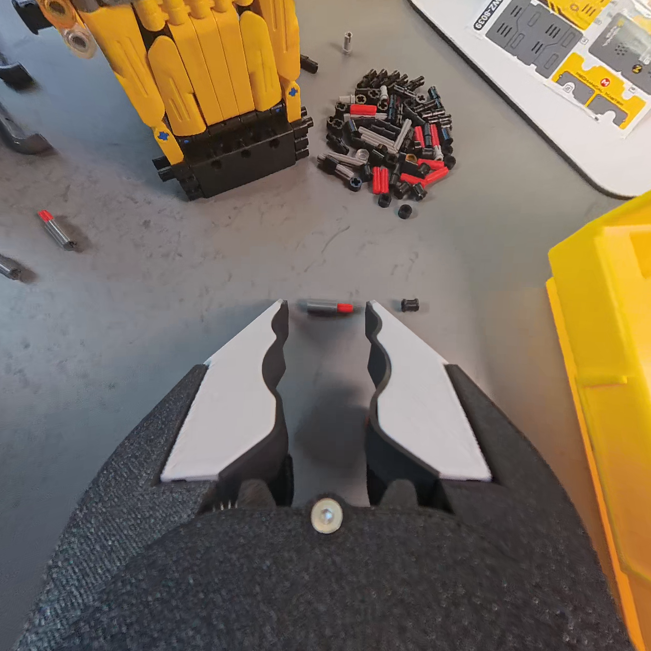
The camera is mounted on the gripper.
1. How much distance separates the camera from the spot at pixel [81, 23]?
0.09 meters
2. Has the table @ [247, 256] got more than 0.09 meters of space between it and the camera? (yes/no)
yes
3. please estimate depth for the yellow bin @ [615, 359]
0.11 meters
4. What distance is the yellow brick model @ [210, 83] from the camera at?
0.12 meters
